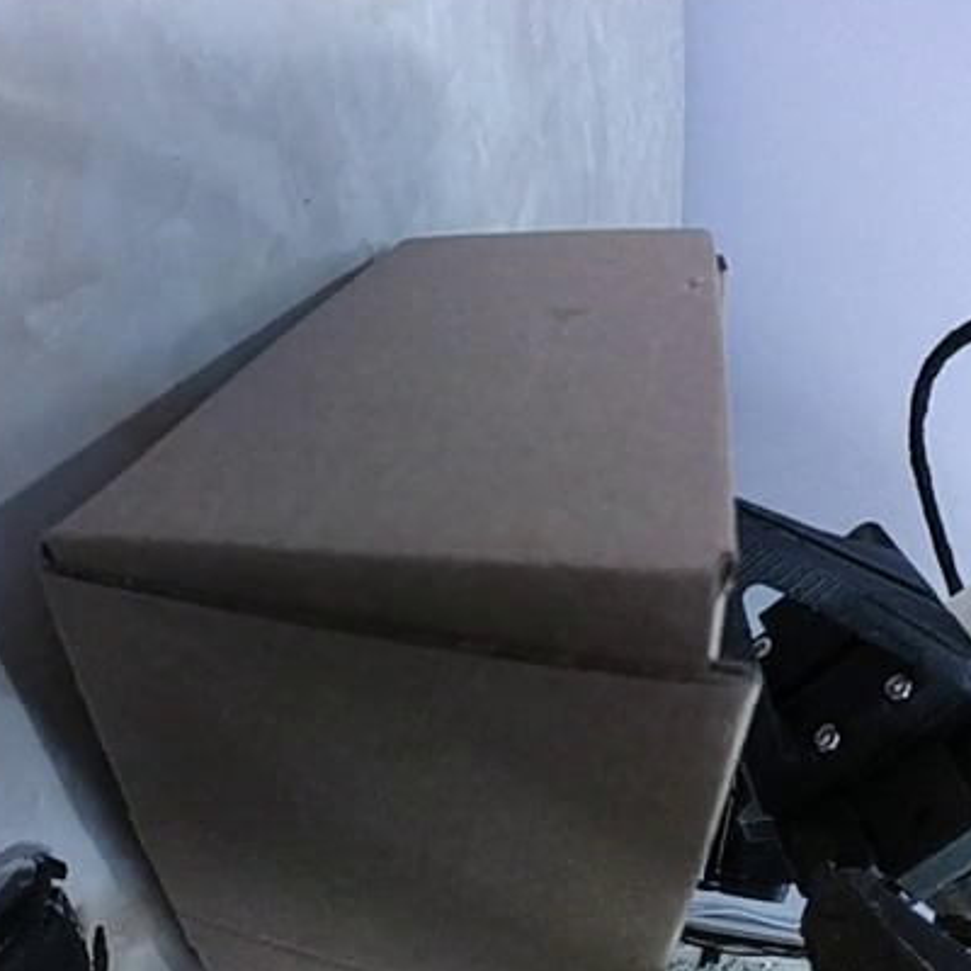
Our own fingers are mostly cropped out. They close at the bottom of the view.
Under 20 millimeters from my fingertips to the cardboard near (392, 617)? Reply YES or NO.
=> NO
